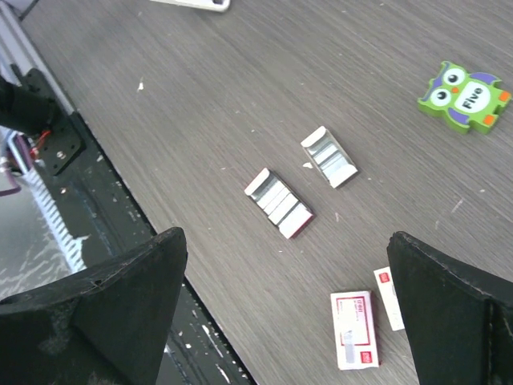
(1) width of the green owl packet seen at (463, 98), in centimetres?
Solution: 6.8 centimetres or so.
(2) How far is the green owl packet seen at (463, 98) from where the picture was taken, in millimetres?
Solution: Its depth is about 315 millimetres.
